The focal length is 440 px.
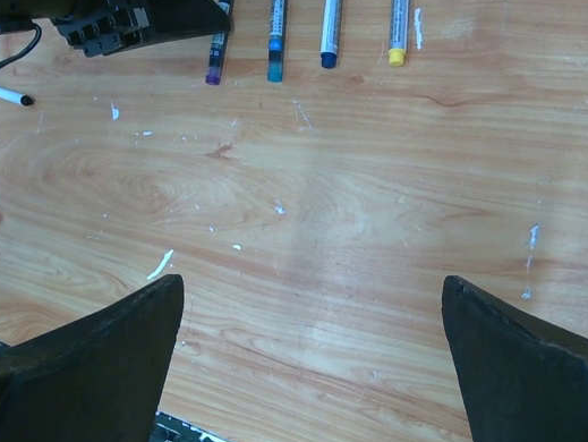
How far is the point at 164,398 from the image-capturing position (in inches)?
13.35

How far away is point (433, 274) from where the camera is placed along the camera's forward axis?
25.8 centimetres

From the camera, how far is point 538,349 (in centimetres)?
8.4

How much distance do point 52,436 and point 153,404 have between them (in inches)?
1.93

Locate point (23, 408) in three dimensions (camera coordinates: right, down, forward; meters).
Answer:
(-0.042, 0.029, 0.070)

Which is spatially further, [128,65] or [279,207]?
[128,65]

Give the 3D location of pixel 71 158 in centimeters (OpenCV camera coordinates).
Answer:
(-19.5, -5.5, 39.7)

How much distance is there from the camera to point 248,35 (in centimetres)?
32.2

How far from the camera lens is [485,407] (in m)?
0.109

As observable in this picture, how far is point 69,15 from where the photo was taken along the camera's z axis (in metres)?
0.256

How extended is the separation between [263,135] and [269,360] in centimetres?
15.7

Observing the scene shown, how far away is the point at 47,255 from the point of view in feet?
1.328

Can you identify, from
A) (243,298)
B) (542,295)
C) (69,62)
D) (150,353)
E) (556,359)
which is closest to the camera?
(556,359)

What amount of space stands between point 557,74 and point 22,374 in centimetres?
27.0

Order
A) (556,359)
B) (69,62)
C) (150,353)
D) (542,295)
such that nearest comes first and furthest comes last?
(556,359)
(150,353)
(542,295)
(69,62)

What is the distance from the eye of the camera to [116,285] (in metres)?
0.367

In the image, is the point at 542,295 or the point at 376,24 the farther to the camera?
the point at 376,24

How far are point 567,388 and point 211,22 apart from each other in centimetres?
30.6

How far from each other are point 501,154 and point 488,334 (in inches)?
6.57

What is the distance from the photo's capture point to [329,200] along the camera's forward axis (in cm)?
28.9

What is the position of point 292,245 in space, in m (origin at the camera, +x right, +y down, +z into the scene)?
(0.000, 0.017, 0.299)

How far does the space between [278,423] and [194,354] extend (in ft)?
0.265

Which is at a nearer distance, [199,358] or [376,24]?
[376,24]
